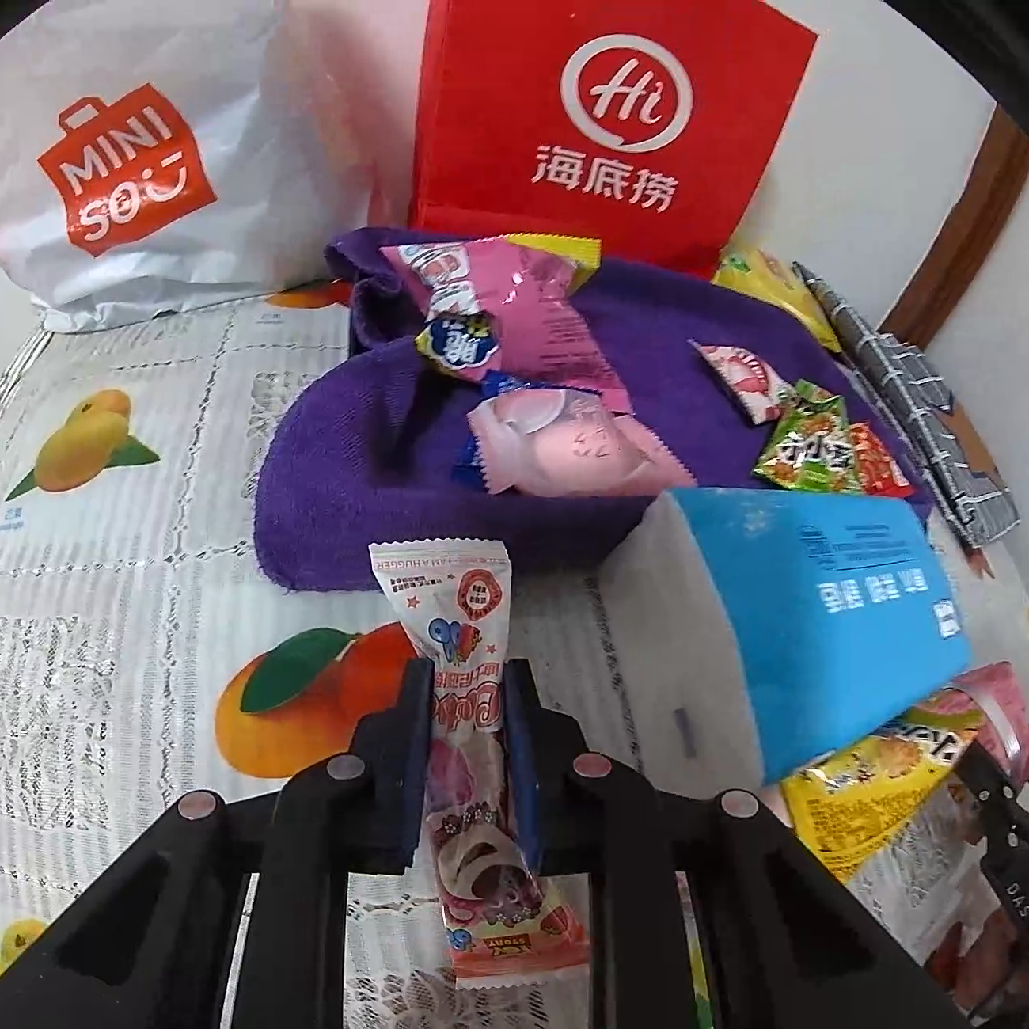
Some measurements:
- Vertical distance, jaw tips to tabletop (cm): 1.8
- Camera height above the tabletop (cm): 14.6
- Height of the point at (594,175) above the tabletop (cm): 8.6
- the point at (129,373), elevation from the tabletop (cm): 0.0
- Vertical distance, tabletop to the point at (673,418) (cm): 0.0
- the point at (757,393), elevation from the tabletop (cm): 1.8
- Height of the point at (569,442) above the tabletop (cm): 3.9
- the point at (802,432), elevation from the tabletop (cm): 3.2
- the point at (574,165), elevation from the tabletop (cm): 8.9
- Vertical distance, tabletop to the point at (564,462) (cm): 3.7
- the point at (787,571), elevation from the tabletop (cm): 6.0
